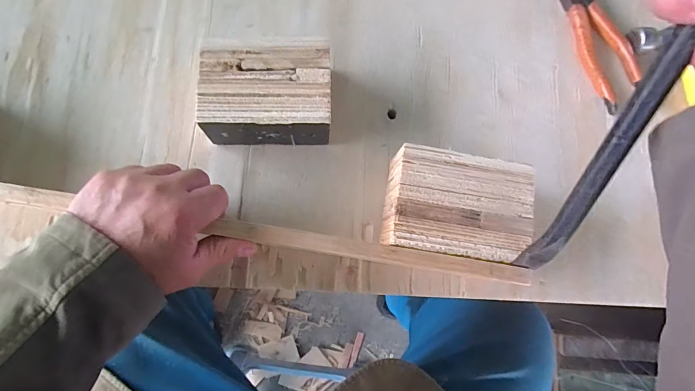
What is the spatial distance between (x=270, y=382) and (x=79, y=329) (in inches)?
30.48

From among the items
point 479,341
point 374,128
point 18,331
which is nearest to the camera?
point 18,331

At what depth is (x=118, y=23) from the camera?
42.0 centimetres

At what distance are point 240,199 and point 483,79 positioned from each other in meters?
0.293

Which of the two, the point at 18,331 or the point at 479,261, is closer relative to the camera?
the point at 18,331

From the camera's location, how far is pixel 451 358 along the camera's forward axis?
0.469 meters

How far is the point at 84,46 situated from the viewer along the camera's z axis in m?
0.414

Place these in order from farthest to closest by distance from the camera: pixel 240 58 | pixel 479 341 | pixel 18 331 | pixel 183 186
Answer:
pixel 479 341, pixel 240 58, pixel 183 186, pixel 18 331

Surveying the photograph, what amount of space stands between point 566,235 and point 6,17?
0.613 metres

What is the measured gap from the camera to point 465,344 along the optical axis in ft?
1.570

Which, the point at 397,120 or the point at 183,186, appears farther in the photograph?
the point at 397,120

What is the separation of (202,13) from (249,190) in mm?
216

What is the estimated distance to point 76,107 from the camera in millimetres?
397

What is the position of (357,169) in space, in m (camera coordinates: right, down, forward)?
(0.010, -0.027, 0.397)

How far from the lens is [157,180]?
290mm

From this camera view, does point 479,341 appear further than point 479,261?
Yes

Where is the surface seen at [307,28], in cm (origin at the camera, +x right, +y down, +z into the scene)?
(-4.5, -18.5, 42.3)

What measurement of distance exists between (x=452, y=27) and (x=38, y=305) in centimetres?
46.0

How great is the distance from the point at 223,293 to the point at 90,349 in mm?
753

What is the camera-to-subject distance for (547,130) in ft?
1.372

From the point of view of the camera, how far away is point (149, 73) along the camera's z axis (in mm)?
412

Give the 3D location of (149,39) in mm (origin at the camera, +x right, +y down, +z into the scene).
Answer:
(-222, -175, 420)

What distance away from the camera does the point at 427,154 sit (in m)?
0.338
